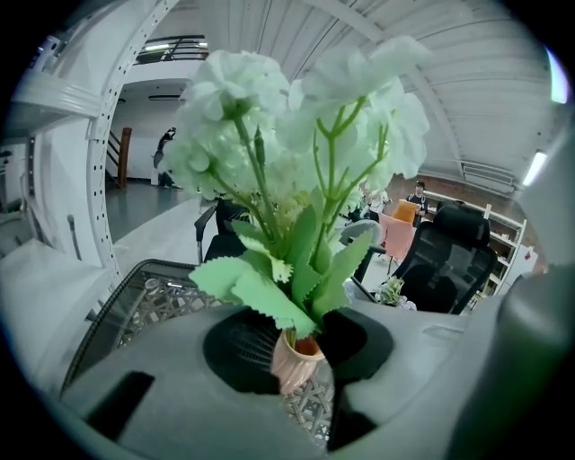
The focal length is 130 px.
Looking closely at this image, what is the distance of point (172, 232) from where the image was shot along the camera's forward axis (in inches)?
56.44

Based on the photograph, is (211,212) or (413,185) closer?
(211,212)

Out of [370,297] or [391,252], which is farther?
[391,252]

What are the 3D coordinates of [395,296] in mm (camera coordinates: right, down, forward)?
(539, 357, 546)

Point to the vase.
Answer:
(296, 361)

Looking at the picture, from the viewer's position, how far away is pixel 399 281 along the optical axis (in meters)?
0.583

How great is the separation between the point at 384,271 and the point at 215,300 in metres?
2.519

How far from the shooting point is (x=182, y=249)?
4.063 ft

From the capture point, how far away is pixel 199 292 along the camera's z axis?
23.5cm

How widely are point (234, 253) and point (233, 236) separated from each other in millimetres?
219

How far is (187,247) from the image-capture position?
4.258 ft

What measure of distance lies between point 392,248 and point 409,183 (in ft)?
10.252

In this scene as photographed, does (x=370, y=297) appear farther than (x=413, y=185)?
No

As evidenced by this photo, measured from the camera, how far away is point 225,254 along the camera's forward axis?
27.31 inches

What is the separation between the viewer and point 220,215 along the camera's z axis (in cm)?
82.3

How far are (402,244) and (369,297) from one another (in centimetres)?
192.8

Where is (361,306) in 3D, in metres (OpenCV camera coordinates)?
(0.047, 0.053, 0.077)

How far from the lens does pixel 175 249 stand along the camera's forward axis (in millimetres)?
1193
